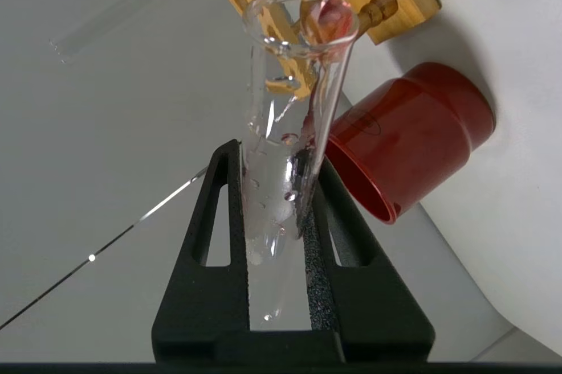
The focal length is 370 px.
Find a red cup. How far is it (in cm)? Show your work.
Location: (406, 136)
Edges: (373, 91), (445, 179)
Apparent size = √((445 - 373)² + (179 - 91)²) = 114 px
True size ≈ 7.4 cm
Depth = focal length · true size / apparent size = 370 · 7.4 / 114 = 24.0 cm
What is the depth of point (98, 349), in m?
0.461
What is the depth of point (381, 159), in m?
0.221
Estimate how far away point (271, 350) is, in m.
0.061
